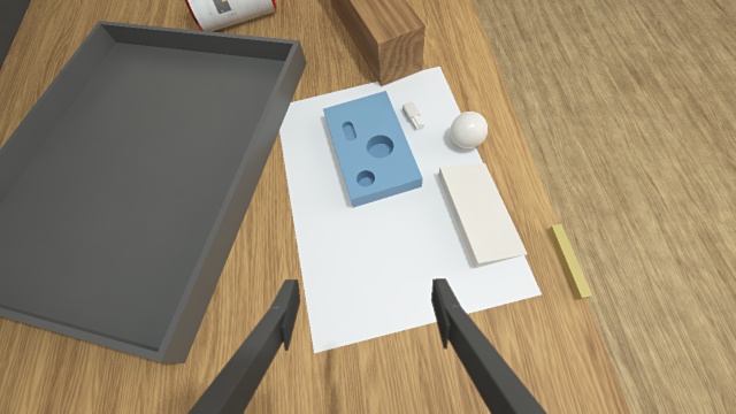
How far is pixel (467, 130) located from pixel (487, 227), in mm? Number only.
111

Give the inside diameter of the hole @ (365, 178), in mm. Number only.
21

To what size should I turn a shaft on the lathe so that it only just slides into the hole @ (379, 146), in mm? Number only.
33

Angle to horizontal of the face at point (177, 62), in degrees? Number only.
0

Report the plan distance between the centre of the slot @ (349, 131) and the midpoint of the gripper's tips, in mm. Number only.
242

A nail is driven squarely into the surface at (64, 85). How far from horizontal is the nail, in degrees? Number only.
0

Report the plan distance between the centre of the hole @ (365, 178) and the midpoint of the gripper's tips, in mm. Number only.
172

